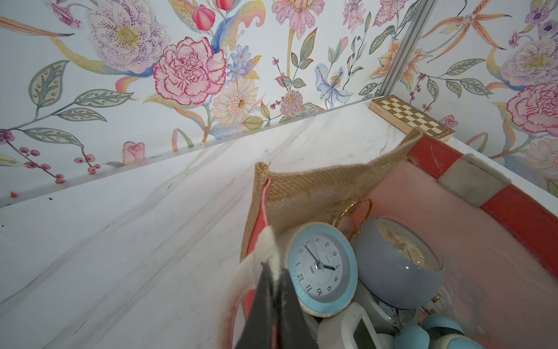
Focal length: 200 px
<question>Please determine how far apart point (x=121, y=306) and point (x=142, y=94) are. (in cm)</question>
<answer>~35.2 centimeters</answer>
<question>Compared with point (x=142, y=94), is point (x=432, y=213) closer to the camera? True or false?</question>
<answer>True.</answer>
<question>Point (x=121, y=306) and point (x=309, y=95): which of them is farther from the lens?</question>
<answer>Point (x=309, y=95) is more distant.</answer>
